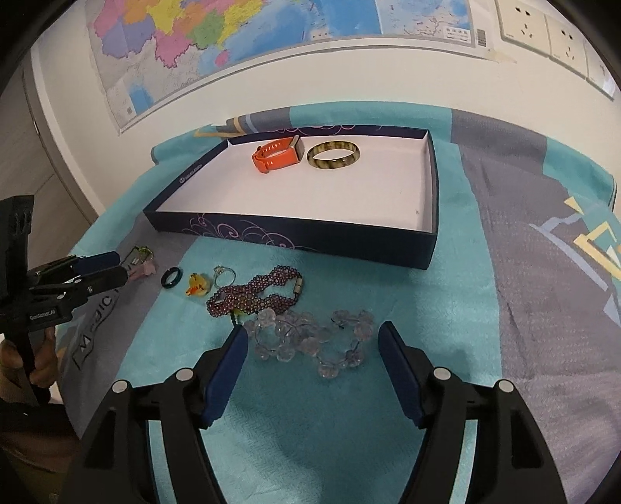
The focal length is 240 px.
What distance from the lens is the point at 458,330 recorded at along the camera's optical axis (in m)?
0.112

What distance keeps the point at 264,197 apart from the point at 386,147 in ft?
0.515

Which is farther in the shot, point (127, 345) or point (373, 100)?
point (373, 100)

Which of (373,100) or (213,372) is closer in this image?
(213,372)

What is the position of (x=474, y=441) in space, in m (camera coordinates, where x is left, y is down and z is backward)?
(-0.079, 0.084, -0.071)

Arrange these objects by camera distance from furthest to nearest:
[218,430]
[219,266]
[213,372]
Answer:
[219,266], [218,430], [213,372]

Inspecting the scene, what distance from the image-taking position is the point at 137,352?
14.2 cm

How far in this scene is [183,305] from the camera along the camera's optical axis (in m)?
0.164

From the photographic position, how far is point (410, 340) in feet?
0.380

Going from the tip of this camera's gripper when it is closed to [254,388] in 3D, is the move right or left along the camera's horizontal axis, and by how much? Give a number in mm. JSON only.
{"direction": "left", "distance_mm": 32}

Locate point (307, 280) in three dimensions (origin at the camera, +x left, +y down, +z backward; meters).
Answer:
(0.003, 0.008, -0.156)

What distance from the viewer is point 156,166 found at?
471 mm

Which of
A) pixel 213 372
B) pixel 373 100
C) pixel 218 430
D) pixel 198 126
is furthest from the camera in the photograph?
pixel 198 126

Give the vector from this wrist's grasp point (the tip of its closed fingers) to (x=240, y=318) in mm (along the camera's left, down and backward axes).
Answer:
(47, -4, -17)

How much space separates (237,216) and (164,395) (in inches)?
5.32

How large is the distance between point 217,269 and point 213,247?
0.031 metres

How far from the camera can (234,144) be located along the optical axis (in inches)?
12.92

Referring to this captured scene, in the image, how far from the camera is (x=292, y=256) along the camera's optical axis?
17.2cm

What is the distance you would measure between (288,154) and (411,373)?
0.830ft

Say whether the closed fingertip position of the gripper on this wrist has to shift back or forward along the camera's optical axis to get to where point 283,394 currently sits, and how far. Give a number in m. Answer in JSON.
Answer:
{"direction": "back", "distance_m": 0.018}

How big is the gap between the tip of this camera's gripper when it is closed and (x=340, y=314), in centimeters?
1.9

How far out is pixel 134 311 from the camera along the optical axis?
17.1 centimetres

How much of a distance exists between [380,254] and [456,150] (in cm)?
20.4

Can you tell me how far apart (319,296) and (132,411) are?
119mm

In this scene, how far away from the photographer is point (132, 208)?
1.063 feet

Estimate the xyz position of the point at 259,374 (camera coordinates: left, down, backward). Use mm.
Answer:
(29, 59, -121)

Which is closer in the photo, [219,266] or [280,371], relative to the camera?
[280,371]
